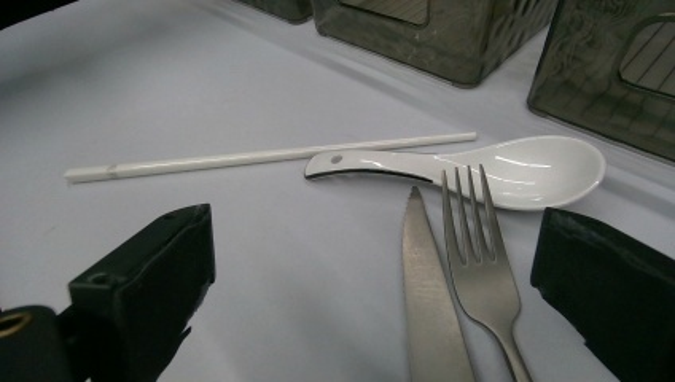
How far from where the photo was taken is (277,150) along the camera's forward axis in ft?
0.669

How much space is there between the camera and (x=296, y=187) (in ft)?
0.608

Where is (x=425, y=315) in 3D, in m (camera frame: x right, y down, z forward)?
(0.034, 0.048, 0.132)

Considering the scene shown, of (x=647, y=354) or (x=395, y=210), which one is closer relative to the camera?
(x=647, y=354)

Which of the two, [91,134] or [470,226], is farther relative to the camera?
[91,134]

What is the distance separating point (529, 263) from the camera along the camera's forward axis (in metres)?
0.139

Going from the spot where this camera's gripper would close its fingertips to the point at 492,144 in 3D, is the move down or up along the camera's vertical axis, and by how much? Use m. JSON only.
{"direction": "up", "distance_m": 0.031}

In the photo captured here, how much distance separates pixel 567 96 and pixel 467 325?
128 mm

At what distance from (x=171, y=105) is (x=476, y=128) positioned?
21.3 cm

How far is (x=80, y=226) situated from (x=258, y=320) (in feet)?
0.419

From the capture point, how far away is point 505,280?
0.135 meters

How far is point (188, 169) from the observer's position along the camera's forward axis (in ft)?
0.687

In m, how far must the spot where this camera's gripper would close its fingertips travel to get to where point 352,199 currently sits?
0.062

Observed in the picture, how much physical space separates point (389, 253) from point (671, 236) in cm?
11.1

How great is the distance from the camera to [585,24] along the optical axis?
15.0cm

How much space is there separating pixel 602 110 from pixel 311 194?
5.84 inches

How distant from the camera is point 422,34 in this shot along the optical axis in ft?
0.694

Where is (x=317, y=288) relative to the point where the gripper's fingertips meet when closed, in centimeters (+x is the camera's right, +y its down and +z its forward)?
(-1.7, 3.5, 3.5)

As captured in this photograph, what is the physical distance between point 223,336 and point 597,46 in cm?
20.4

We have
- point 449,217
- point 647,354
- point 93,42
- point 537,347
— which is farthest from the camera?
point 93,42

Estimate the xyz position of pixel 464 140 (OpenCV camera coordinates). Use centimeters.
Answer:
(6.8, -2.7, 18.6)

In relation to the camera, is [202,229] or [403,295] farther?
[403,295]

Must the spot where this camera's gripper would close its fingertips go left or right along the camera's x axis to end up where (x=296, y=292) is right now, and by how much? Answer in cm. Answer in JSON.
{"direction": "left", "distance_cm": 2.6}

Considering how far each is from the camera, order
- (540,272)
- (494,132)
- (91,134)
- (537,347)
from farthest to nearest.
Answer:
(91,134) > (494,132) > (537,347) > (540,272)

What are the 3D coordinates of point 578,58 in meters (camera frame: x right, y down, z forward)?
(0.112, -0.062, 0.160)

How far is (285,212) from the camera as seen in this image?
0.176 m

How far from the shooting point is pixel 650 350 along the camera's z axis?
0.061 metres
